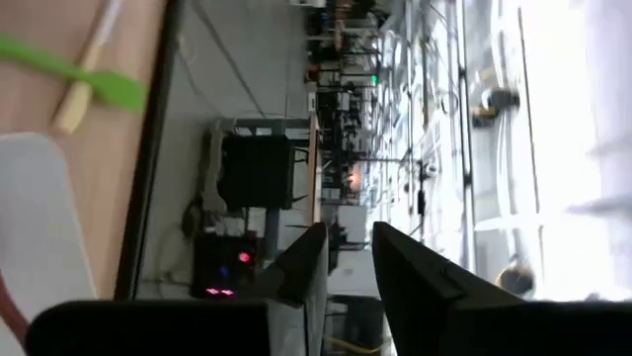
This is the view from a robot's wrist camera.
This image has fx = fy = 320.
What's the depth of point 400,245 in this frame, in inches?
roughly 3.3 in
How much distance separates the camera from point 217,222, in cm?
roughly 257.4 cm
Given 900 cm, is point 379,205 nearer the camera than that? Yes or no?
yes
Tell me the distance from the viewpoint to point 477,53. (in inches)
roughly 158.5 in
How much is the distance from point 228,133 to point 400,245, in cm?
roughly 260.0 cm
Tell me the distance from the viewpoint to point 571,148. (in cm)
roughly 282.4 cm
